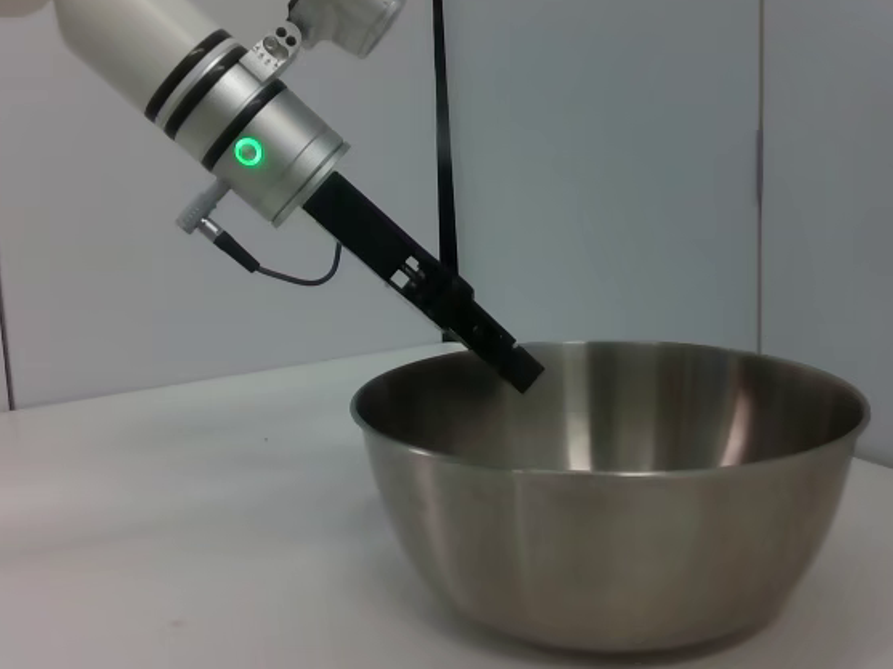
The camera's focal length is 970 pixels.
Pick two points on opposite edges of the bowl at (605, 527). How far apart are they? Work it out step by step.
Real span ≈ 18.3 cm
Edges: (382, 497), (840, 497)
Apparent span = 840 - 382 = 458 px
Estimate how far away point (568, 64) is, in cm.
79.5
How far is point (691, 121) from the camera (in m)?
0.685
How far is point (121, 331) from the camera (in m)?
0.823
